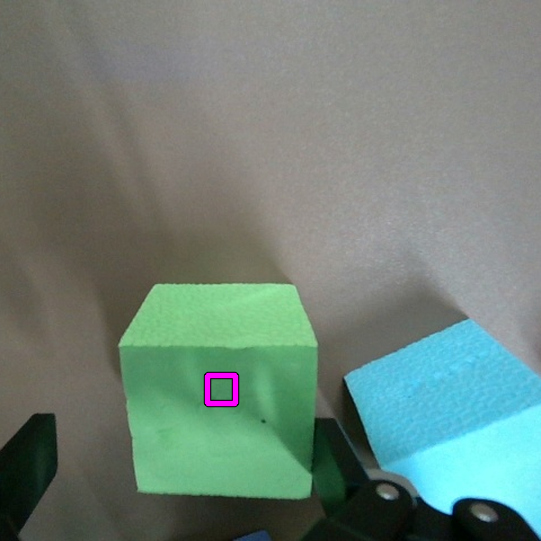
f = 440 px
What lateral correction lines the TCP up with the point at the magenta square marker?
right by 1.3 centimeters
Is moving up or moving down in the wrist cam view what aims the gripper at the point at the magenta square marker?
up
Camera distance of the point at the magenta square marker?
13.8 centimeters
